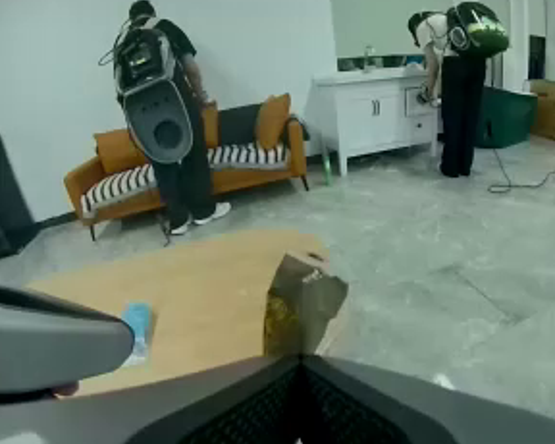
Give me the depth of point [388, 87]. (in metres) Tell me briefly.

Roughly 2.05 m.

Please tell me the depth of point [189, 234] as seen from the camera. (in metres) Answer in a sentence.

I'd estimate 1.87 m.

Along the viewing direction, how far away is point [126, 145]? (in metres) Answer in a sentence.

I'd estimate 2.13 m.

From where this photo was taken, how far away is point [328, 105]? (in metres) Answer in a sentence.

It's roughly 2.19 m from the lens.

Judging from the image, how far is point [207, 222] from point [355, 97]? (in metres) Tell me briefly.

Estimated: 1.42 m.

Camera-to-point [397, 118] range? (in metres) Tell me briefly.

Approximately 2.18 m.

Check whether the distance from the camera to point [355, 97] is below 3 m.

Yes

